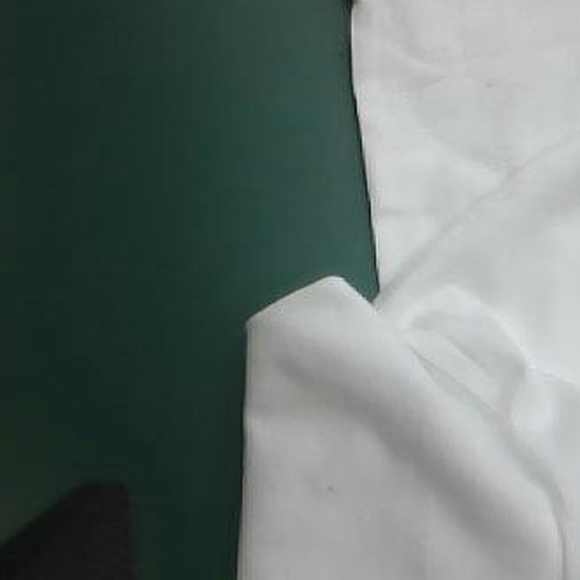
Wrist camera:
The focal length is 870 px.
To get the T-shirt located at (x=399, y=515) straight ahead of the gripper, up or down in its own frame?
down
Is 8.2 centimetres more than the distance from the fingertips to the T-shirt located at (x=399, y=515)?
no
